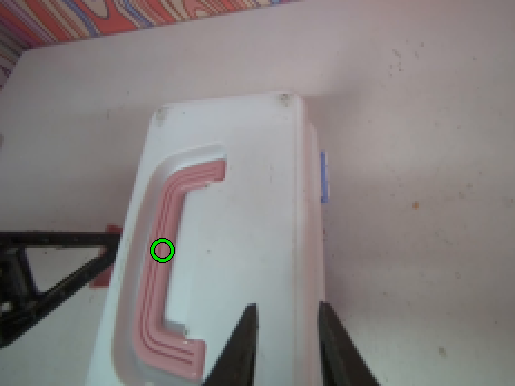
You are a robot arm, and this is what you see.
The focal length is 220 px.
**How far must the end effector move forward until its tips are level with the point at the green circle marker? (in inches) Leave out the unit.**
2.7

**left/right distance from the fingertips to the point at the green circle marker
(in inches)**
left by 3.6

